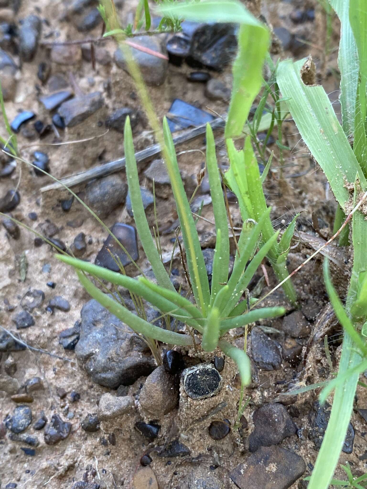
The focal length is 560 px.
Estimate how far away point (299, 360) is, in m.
0.210
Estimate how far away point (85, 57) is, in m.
0.287
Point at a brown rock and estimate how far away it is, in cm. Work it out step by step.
Pixel: (159, 394)
Edge pixels: (153, 418), (163, 367)
Size in pixels = √((163 − 153)² + (418 − 367)²) = 52 px
Physical size ≈ 1.9 cm
Depth = focal length × physical size / size in pixels = 560 × 1.9 / 52 = 20.5 cm
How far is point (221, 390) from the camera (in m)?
0.195
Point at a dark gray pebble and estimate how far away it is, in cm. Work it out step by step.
Pixel: (116, 250)
Edge pixels: (105, 267), (133, 227)
Size in pixels = √((133 − 105)² + (267 − 227)²) = 49 px
Physical size ≈ 2.1 cm
Depth = focal length × physical size / size in pixels = 560 × 2.1 / 49 = 24.0 cm
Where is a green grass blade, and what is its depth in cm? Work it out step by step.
Pixel: (188, 227)
Edge pixels: (164, 117), (205, 314)
Size in pixels = √((205 − 164)² + (314 − 117)²) = 201 px
Physical size ≈ 6.6 cm
Depth = focal length × physical size / size in pixels = 560 × 6.6 / 201 = 18.4 cm
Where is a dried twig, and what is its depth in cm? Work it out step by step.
Pixel: (121, 161)
Edge pixels: (42, 190), (224, 121)
Size in pixels = √((224 − 42)² + (190 − 121)²) = 195 px
Physical size ≈ 8.8 cm
Depth = focal length × physical size / size in pixels = 560 × 8.8 / 195 = 25.3 cm
